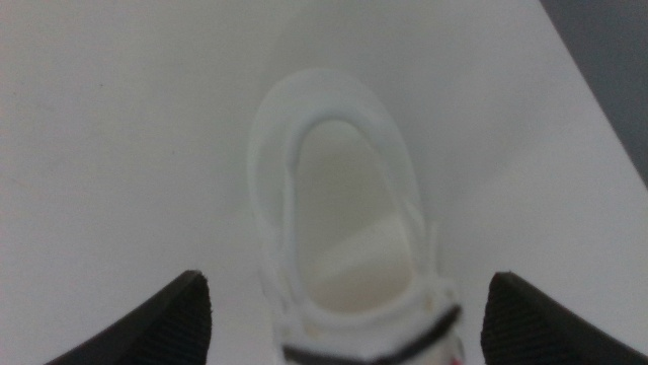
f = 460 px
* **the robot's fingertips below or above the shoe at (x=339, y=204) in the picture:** Below.
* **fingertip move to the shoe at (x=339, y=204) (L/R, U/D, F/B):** Left: 2 mm, up: 11 mm and forward: 40 mm.
